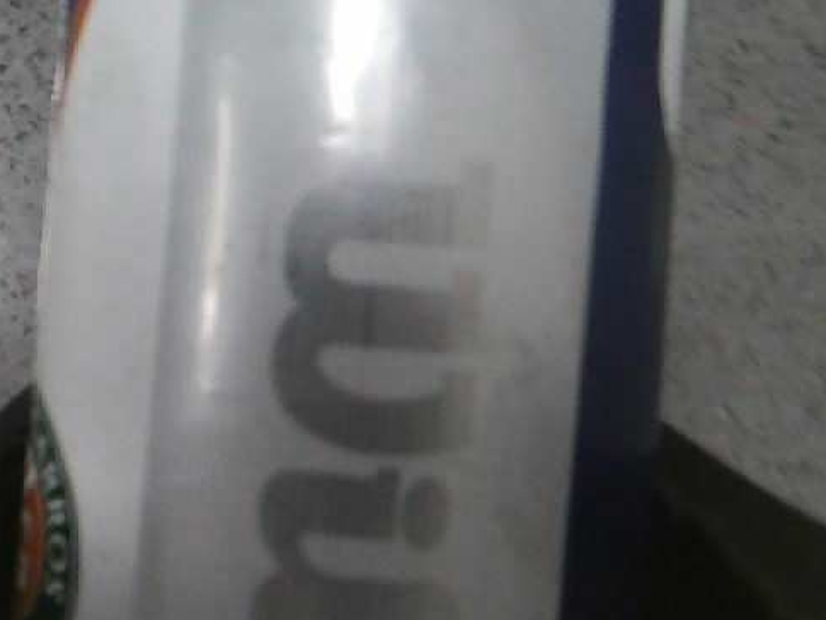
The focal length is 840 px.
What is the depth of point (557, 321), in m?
0.064
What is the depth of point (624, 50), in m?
0.065
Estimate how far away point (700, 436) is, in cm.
21.6
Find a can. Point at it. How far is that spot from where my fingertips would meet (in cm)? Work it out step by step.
Where the fingertips would meet: pixel (312, 426), depth ~ 11.7 cm
Can: pixel (355, 237), depth ~ 6.2 cm
Forward = object depth - fingertip depth = 6.2 - 11.7 = -5.5 cm
Right of the fingertips ~ 0.2 cm
Down from the fingertips ~ -2.9 cm
Straight-line distance = sqrt(forward**2 + right**2 + down**2) = sqrt((-5.5)**2 + 0.2**2 + (-2.9)**2) = 6.2 cm
